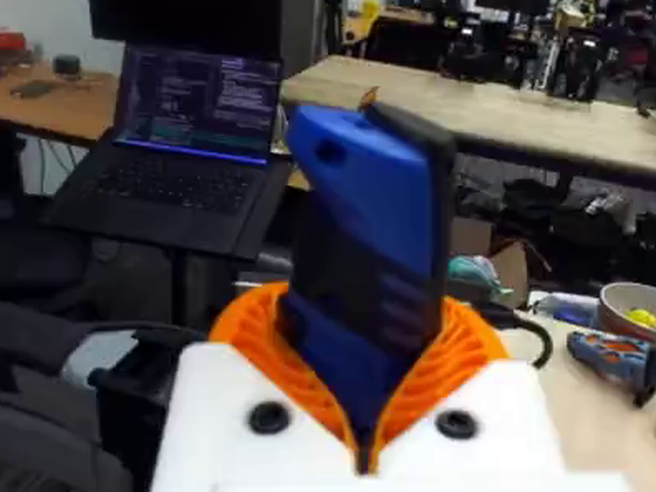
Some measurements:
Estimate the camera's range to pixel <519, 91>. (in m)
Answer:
2.600 metres
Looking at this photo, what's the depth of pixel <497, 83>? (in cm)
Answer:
284.5 centimetres
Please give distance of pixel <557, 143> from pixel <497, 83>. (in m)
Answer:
0.944 metres
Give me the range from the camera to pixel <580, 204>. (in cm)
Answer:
262.0 centimetres
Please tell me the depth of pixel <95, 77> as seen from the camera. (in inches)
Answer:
80.7 inches
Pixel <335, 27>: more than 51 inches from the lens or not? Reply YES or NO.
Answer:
YES
